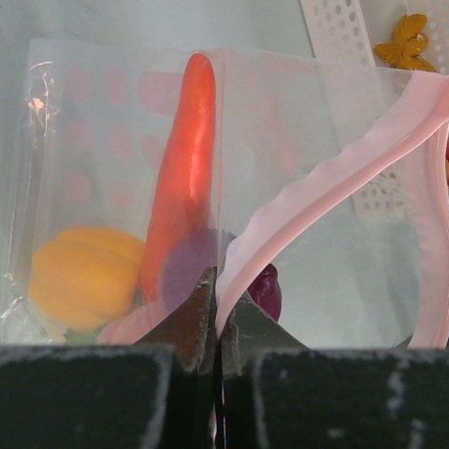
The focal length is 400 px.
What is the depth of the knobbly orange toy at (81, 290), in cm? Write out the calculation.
True span: about 8.5 cm
Opposite edges: (74, 329), (93, 228)
Apparent span = sqrt((93 - 74)^2 + (329 - 228)^2) = 103 px
Distance = focal length * true span / apparent span = 400 * 8.5 / 103 = 33.0 cm
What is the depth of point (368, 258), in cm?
49.1
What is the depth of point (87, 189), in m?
0.347
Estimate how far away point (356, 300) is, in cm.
48.1
